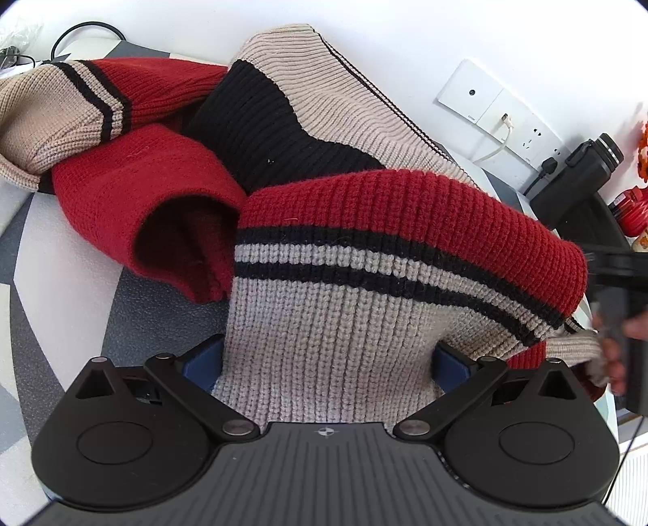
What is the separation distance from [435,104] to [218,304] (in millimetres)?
417

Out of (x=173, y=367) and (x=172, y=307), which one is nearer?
(x=173, y=367)

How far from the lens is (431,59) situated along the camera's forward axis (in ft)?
1.062

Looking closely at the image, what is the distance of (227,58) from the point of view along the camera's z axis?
1.032ft

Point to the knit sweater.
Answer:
(331, 323)

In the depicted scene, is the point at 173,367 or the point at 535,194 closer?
the point at 173,367

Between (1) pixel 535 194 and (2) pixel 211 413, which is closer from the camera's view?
(2) pixel 211 413

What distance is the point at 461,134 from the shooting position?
428 millimetres

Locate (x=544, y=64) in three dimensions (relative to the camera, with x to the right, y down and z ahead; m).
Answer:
(0.344, -0.327, 0.292)

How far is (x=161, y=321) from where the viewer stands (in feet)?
0.481

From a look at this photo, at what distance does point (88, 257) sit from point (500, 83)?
0.536 m

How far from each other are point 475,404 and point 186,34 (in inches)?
18.12

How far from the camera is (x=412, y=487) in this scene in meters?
0.043

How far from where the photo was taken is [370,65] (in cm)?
33.9

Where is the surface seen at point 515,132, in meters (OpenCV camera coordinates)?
(0.332, -0.244, 0.411)

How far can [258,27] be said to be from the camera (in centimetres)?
28.4

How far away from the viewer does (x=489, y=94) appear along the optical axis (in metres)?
0.358
